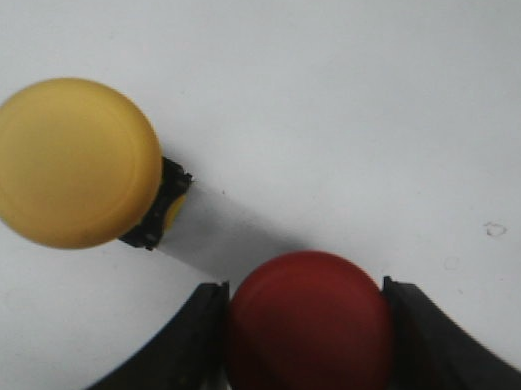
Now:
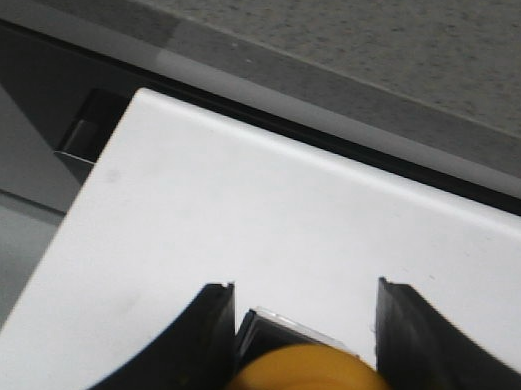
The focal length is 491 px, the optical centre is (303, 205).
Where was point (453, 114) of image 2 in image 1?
out of view
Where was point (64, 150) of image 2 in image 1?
out of view
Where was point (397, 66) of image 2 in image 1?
out of view
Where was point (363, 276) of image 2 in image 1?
[493, 130]
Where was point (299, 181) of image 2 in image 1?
out of view
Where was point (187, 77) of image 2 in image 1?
out of view
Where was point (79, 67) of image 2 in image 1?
out of view
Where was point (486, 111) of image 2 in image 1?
out of view
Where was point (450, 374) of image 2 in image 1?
on the gripper
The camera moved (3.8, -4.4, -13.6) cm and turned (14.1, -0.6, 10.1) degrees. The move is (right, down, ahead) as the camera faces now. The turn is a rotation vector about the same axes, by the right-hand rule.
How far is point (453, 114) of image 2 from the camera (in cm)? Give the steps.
Same point in image 1: out of view, so can't triangulate
Depth ~ 28.5 cm
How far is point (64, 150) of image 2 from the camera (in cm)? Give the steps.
Same point in image 1: out of view, so can't triangulate
Depth ~ 46.7 cm
